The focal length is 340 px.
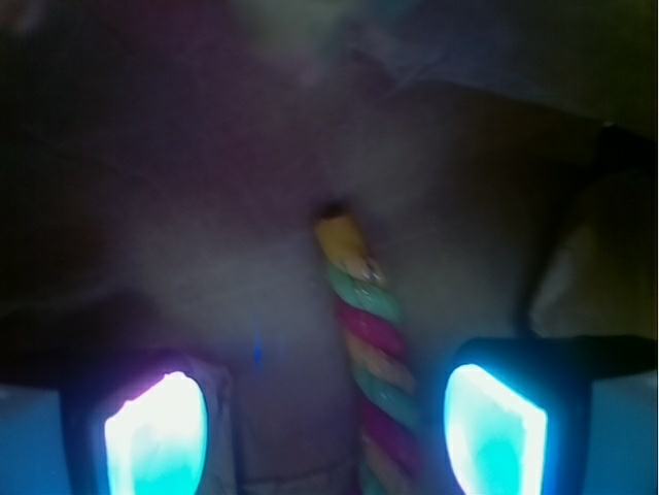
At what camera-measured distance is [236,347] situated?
10.9 centimetres

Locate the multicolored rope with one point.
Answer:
[365, 330]

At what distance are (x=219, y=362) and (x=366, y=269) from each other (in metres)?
0.06

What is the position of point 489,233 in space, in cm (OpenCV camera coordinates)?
(6.1, -0.6, 11.6)

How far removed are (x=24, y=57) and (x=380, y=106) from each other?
0.396ft

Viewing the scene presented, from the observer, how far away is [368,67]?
0.11 metres

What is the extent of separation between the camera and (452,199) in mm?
114

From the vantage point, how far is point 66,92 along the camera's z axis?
103 mm

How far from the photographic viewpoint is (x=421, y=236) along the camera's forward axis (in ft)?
0.38

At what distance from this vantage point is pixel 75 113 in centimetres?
10.4

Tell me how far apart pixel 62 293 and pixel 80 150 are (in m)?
0.05

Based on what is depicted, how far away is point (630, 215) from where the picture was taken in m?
0.11

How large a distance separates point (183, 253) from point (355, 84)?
0.08m

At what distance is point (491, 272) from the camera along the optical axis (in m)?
0.12

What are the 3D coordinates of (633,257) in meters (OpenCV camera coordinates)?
(0.115, 0.002, 0.111)
